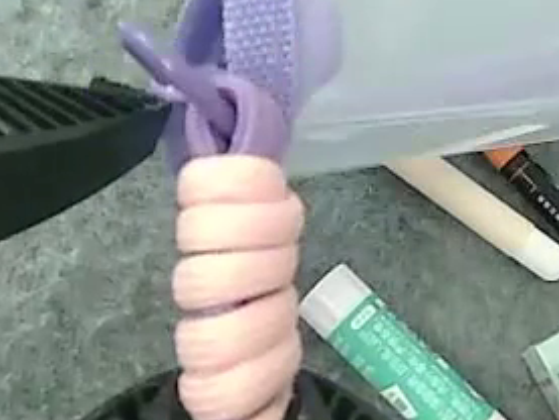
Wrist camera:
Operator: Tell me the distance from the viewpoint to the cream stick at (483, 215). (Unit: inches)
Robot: 10.5 in
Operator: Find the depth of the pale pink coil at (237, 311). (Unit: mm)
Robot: 123 mm
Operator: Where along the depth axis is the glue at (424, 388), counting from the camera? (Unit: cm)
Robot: 24.5 cm
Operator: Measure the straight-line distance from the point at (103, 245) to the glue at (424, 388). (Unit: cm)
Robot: 10.5 cm
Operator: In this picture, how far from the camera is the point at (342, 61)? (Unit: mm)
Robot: 149 mm
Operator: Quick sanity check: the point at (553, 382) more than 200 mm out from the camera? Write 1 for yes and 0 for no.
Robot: 1
